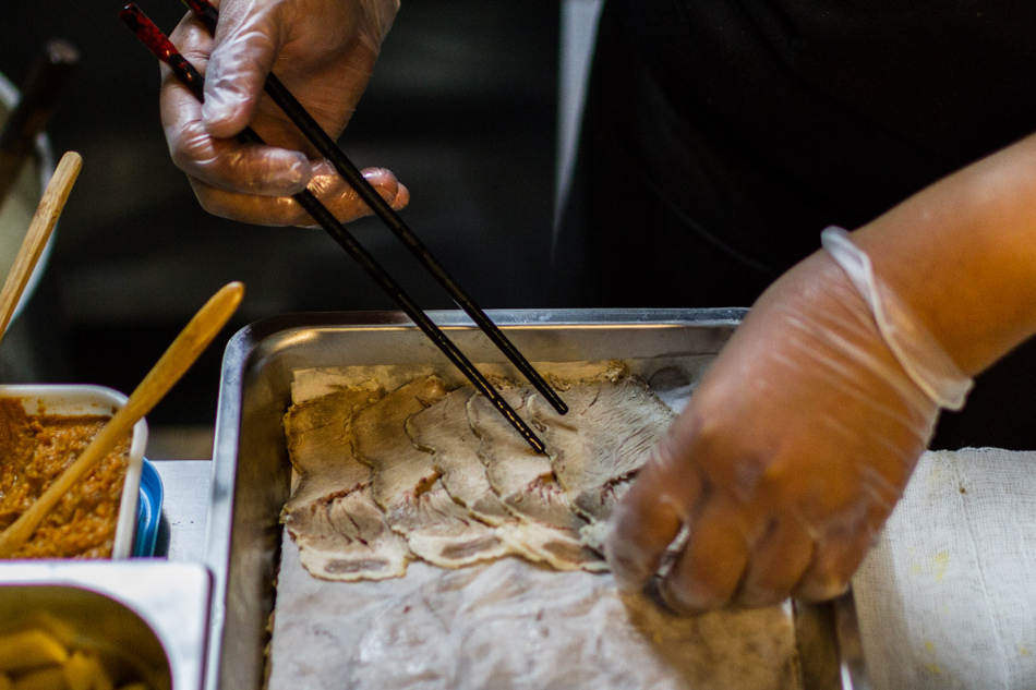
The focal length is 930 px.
The overall length of the chopstick at 335,229 works out to 24 cm.
distance from the plastic glove at 785,450 to the sliced meat at 418,481 is roughly 15 cm
Seen from the camera, of the sliced meat at 418,481 and the glove cuff at 901,326 the further one is the sliced meat.
